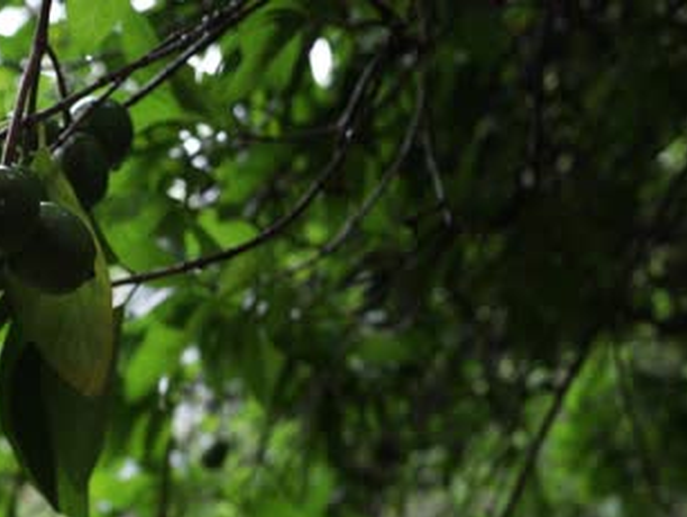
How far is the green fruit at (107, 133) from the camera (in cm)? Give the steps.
Edge pixels: (76, 103), (125, 159)
Physical size ~ 4.9 cm
Size in pixels = sqrt((125 - 76)**2 + (159 - 103)**2) = 74 px
Focal length ~ 1080 px
Depth = focal length * physical size / size in pixels = 1080 * 4.9 / 74 = 71.5 cm
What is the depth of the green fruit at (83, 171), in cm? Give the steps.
Edge pixels: (68, 137), (103, 198)
Physical size ~ 4.4 cm
Size in pixels = sqrt((103 - 68)**2 + (198 - 137)**2) = 70 px
Depth = focal length * physical size / size in pixels = 1080 * 4.4 / 70 = 67.9 cm
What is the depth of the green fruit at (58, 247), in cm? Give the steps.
Edge pixels: (76, 214), (33, 289)
Physical size ~ 4.2 cm
Size in pixels = sqrt((76 - 33)**2 + (289 - 214)**2) = 86 px
Depth = focal length * physical size / size in pixels = 1080 * 4.2 / 86 = 52.7 cm
